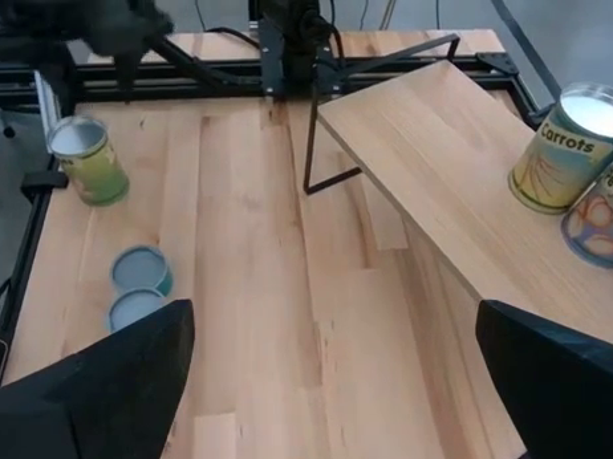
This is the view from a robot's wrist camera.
How broad is the small can near x=80, y=145? Roughly is fine. Tell me briefly.
Approximately 63 mm.

In this picture, how far from the camera is the small can near x=80, y=145? Roughly is fine. Tell me briefly.
About 504 mm.

